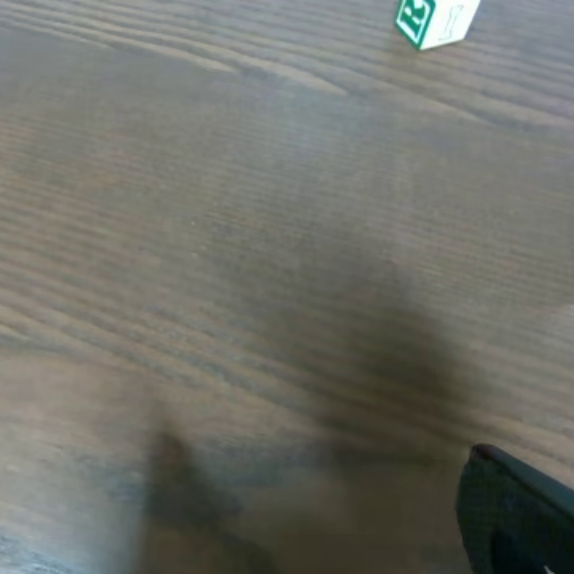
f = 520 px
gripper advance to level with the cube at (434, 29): 25.5 centimetres.
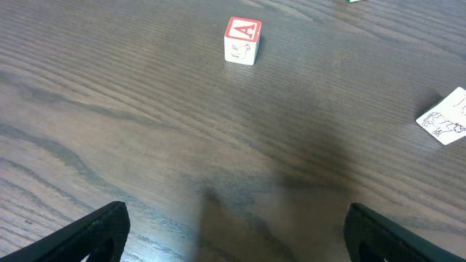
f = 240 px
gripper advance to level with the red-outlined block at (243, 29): 16.9 centimetres.
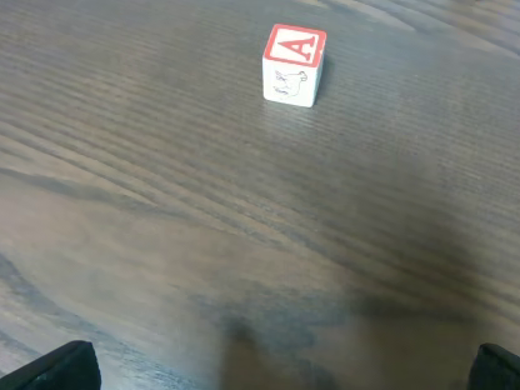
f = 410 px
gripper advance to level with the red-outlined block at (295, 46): 16.9 centimetres.
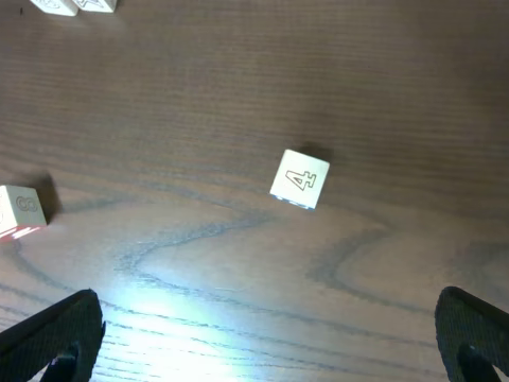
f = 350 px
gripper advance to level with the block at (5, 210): 13.0 centimetres.
